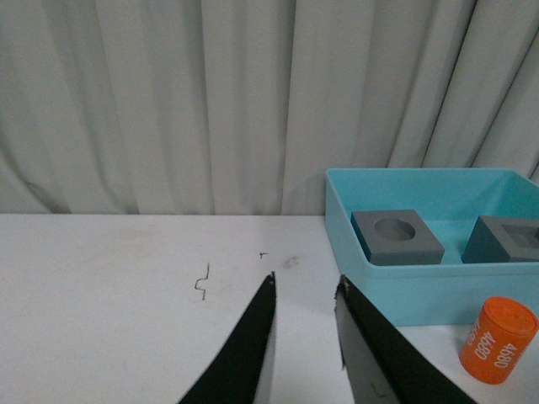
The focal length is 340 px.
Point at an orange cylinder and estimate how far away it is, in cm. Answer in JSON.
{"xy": [506, 326], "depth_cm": 30.5}
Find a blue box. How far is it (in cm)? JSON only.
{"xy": [448, 292], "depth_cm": 35.9}
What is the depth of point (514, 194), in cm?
53.0
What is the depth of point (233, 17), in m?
0.41
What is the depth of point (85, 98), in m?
0.47
